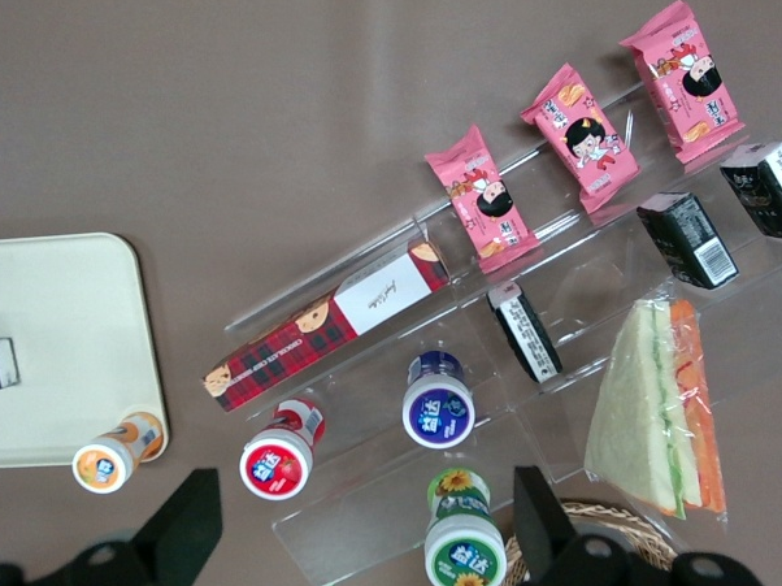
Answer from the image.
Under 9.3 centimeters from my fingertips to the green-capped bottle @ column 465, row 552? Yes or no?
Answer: No.
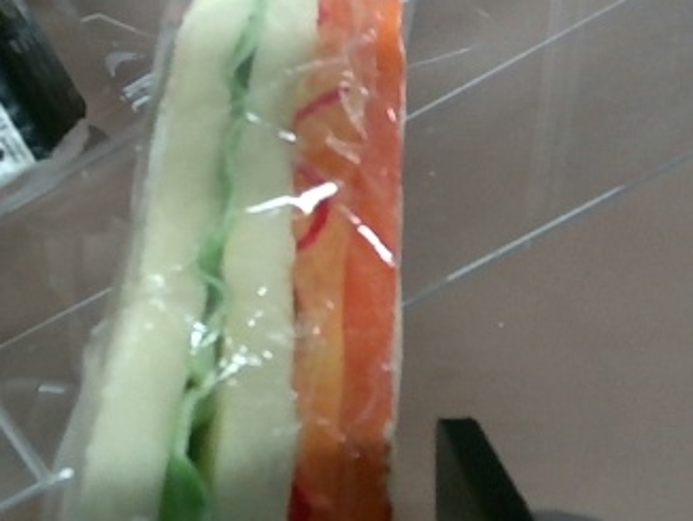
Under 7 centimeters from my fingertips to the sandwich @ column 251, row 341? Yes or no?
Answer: Yes.
